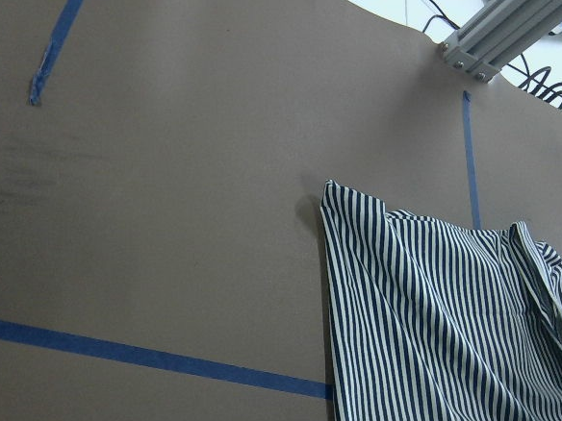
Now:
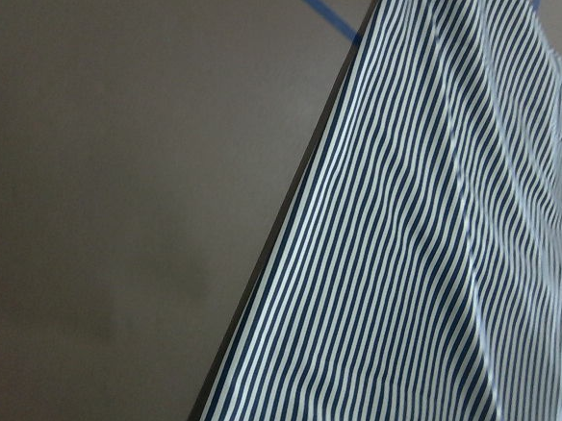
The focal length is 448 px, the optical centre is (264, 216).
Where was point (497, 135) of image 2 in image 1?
[497, 387]
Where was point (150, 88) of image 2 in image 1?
out of view
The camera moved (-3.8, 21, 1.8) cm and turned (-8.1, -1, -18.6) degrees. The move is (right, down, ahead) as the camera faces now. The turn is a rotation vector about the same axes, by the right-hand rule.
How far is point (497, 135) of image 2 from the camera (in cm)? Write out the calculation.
Same point in image 1: (497, 387)
Lens distortion: small
Corrected for the turn = (497, 387) rotated by (8.1, 1, 18.6) degrees = (440, 382)
Shift in y = 382 - 135 = 247 px
Pixels from centre = 382 - 216 = 166 px
Depth = (focal length * move down - pixels from centre * move ahead) / shift = (448 * 21 - 166 * 1.8) / 247 = (9408 - 298.8) / 247 = 9109.2 / 247 = 36.9 cm
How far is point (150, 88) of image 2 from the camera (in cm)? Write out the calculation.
Same point in image 1: out of view, so can't triangulate
Depth ≈ 23.9 cm
